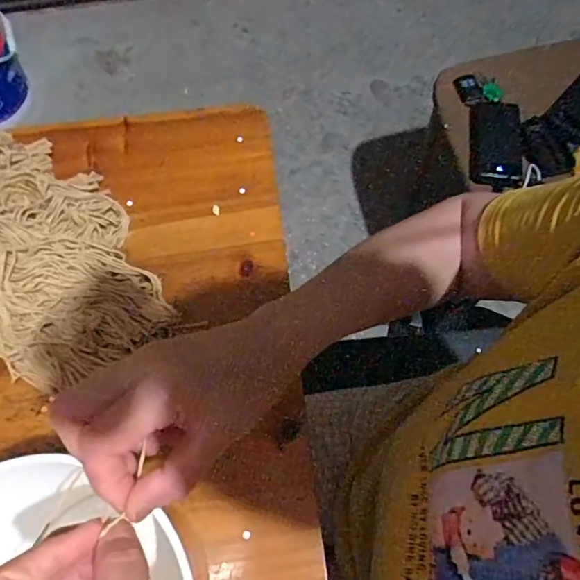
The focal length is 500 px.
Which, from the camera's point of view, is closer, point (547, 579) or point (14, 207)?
point (547, 579)

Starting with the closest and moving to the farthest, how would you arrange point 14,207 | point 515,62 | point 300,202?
1. point 14,207
2. point 515,62
3. point 300,202

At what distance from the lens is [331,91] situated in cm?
140.0

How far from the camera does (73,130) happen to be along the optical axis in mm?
504

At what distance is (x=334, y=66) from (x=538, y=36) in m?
0.69

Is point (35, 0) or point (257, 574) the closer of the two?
point (257, 574)

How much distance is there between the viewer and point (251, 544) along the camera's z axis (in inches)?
14.49

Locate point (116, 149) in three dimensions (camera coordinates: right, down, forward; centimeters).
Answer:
(-17.4, -14.0, 49.5)

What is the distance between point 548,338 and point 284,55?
1.40 metres

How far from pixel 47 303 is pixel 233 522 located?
0.739 feet

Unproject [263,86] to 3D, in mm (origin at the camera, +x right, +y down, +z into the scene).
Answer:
(-80, -608, 1480)

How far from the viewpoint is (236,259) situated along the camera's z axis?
45.1 centimetres

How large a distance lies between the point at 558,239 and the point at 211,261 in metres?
0.28

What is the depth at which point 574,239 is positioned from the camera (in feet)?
0.92

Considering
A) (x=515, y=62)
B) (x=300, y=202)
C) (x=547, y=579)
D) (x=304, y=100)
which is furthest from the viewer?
(x=304, y=100)

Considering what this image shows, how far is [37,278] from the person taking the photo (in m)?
0.40

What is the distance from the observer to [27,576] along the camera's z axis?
0.21 m

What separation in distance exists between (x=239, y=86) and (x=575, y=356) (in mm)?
1427

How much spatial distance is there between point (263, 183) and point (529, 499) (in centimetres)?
34.0

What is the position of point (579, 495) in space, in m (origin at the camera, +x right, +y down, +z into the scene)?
(0.130, 0.092, 0.222)

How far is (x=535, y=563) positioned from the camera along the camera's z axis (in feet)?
0.80

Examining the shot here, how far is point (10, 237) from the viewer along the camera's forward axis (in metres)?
0.41

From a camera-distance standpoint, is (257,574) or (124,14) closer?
(257,574)
